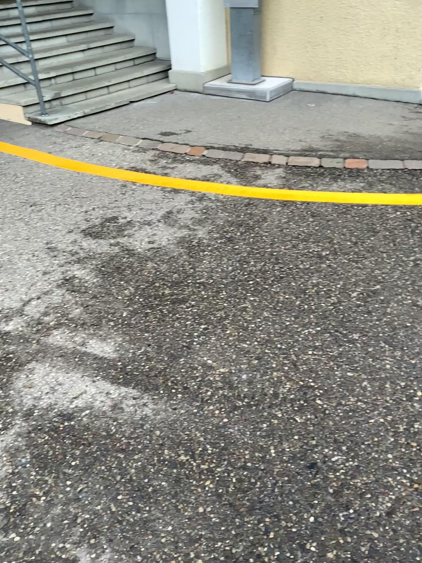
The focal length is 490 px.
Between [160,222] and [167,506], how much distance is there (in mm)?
1887

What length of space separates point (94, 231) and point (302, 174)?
1.61 meters

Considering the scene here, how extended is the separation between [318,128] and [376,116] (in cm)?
75

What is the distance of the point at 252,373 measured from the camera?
1.97m

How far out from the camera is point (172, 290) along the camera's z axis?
8.01 ft

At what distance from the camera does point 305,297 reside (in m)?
2.37

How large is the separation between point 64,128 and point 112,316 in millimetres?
3000

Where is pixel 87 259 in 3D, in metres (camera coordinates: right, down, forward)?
(-0.69, -0.13, 2.71)

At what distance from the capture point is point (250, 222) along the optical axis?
120 inches

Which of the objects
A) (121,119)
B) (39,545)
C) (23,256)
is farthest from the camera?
(121,119)

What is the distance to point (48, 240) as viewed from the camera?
2.89 metres

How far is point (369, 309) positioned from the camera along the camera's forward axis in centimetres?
228

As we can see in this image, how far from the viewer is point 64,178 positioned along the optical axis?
3665mm

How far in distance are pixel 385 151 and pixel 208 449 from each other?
312cm

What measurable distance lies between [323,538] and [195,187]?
8.34 ft

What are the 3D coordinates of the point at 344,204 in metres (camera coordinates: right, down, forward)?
(0.88, -0.51, 3.20)

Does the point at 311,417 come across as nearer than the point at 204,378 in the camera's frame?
Yes

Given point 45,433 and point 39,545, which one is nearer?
point 39,545

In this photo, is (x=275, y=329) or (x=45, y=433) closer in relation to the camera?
(x=45, y=433)

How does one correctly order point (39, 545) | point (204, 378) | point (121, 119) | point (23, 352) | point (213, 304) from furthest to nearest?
point (121, 119) > point (213, 304) > point (23, 352) > point (204, 378) > point (39, 545)

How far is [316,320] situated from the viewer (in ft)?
7.31

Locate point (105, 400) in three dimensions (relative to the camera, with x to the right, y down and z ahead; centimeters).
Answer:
(-41, 46, 187)

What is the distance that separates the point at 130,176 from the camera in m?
3.64
